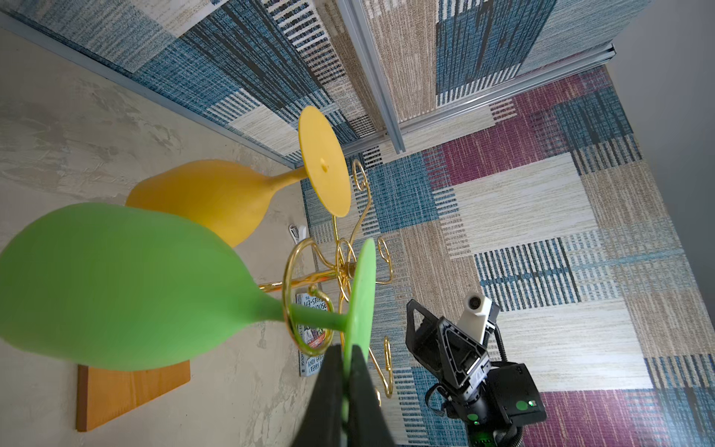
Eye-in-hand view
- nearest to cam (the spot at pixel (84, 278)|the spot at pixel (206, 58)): The spot at pixel (84, 278).
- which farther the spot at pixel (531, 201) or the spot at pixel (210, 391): The spot at pixel (531, 201).
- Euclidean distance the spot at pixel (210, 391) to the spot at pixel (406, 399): 611 mm.
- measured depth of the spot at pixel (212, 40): 416 mm.
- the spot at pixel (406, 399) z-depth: 781 mm.
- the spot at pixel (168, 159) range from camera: 448 mm.
